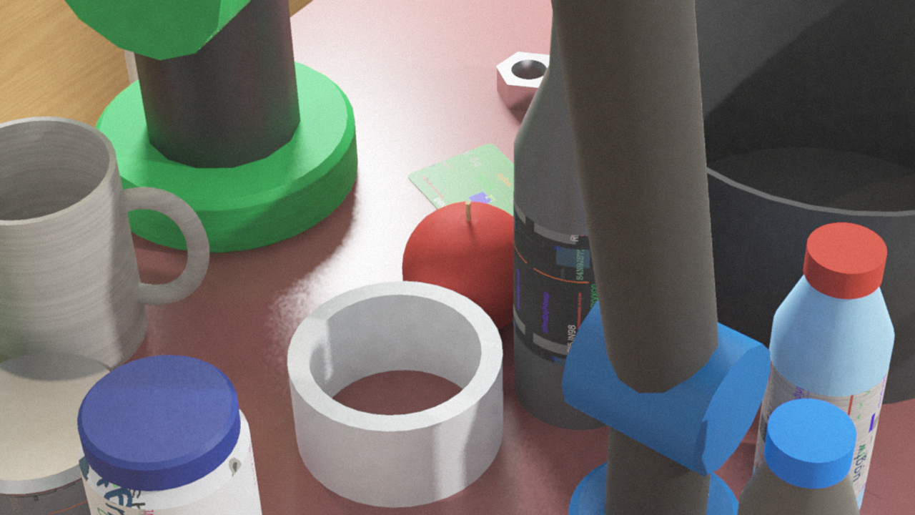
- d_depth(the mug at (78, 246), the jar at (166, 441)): 0.145 meters
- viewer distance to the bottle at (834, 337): 0.656 meters
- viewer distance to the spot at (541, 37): 1.015 meters
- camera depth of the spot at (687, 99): 0.506 meters
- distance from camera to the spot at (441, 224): 0.793 meters
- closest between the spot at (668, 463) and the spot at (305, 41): The spot at (668, 463)
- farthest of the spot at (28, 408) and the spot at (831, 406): The spot at (28, 408)
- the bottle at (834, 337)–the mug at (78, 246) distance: 0.330 meters
